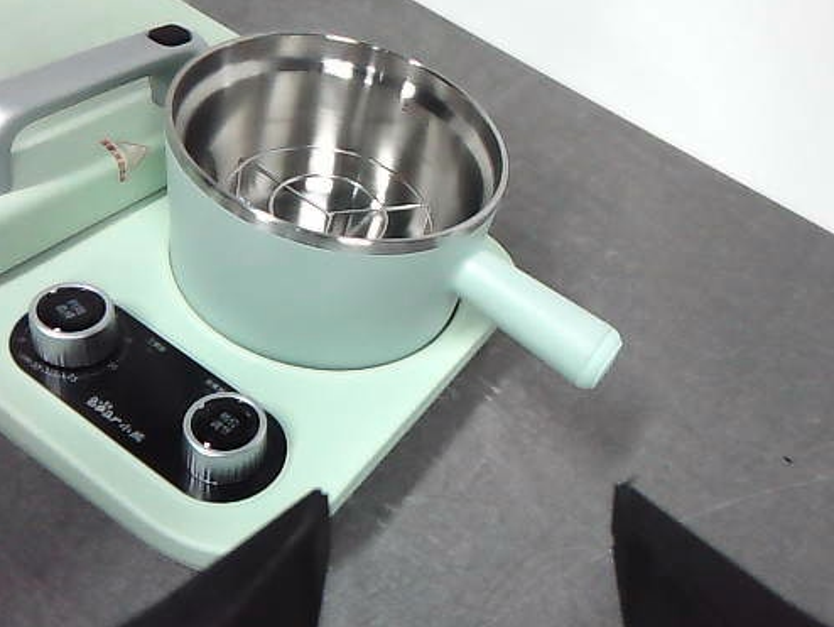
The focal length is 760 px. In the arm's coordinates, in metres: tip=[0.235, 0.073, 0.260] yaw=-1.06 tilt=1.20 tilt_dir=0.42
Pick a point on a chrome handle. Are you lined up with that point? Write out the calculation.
Chrome handle: at (4, 109)
Where the gripper would land, going straight down: below the picture
Offset right in the picture: about -0.183 m
Offset up in the picture: about 0.231 m
Picture right, in the arm's axes = (cos(yaw), sin(yaw)) = (cos(-1.06), sin(-1.06)) = (0.489, -0.872)
Picture up, in the arm's axes = (-sin(yaw), cos(yaw)) = (0.872, 0.489)
Move = offset right * picture right + offset up * picture up = -0.183 * (0.489, -0.872) + 0.231 * (0.872, 0.489) = (0.112, 0.273) m
New position = tip + move = (0.235, 0.073) + (0.112, 0.273) = (0.347, 0.346) m
Distance to move = sqrt(0.112^2 + 0.273^2) = 0.295 m
Lined up (within 0.02 m)? 0.295 >= 0.02, so no
